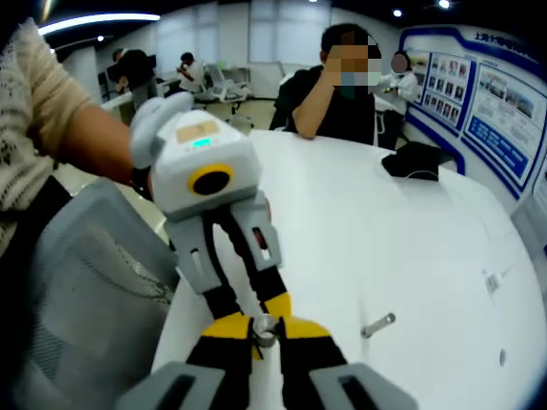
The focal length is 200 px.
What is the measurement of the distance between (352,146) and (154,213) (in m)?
1.589

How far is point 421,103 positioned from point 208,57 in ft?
14.023

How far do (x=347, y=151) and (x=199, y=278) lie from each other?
1.756ft

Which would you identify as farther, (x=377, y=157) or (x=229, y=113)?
(x=229, y=113)

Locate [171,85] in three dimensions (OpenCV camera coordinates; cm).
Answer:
(-176.8, -218.8, 283.0)

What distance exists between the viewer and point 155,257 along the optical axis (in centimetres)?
21.5

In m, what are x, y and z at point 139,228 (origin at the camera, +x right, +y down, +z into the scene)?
(-0.156, 0.024, 0.197)

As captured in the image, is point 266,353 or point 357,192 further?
point 357,192

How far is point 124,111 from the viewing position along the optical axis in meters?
2.492

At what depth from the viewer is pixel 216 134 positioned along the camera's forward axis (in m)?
0.114

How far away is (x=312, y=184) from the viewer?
0.404 meters

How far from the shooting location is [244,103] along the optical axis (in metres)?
3.971

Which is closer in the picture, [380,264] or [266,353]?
[266,353]

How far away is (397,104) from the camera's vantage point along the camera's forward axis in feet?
5.773

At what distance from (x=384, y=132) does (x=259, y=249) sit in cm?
241.3

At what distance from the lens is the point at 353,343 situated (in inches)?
7.08

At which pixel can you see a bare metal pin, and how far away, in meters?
(377,323), 0.163 meters

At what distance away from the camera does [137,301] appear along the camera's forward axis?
8.38 inches
